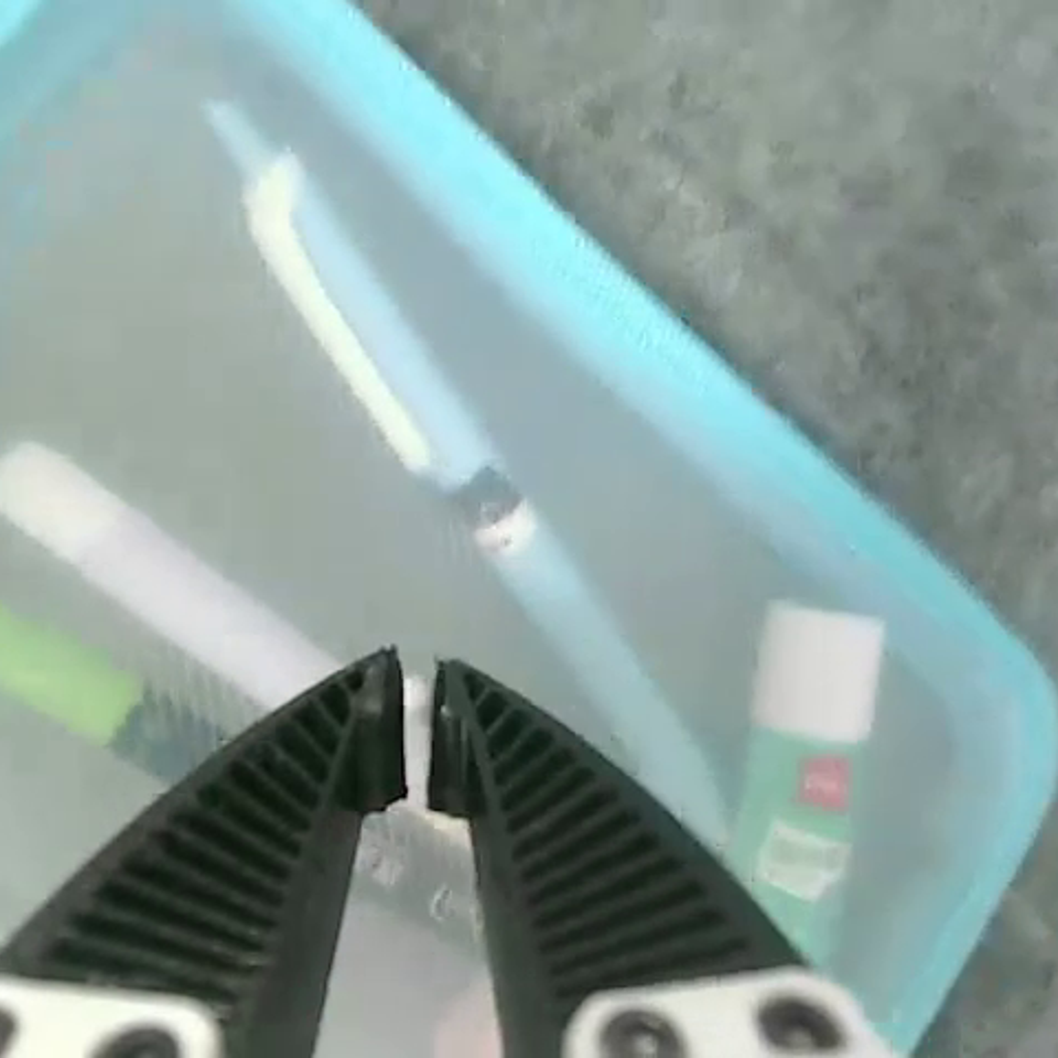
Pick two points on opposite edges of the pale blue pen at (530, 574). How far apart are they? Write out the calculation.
Physical size ~ 16.7 cm
Edges: (208, 105), (714, 842)
Size in the image = sqrt((714 - 208)**2 + (842 - 105)**2) = 894 px
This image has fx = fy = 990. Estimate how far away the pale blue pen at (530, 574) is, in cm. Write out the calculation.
Distance from the camera = focal length * physical size / size in the image = 990 * 16.7 / 894 = 18.5 cm
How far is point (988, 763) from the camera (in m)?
0.205
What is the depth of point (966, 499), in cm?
20.5
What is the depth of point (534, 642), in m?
0.188
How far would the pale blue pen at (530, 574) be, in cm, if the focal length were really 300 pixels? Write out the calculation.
Distance from the camera = focal length * physical size / size in the image = 300 * 16.7 / 894 = 5.6 cm
